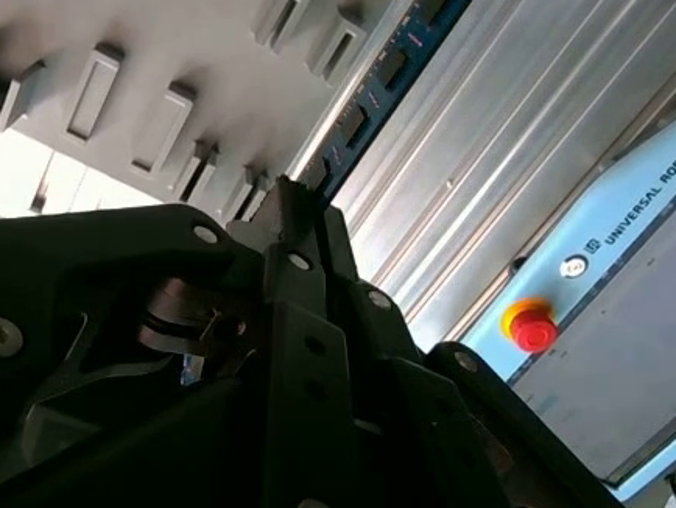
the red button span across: 2.7 centimetres
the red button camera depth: 41.2 centimetres
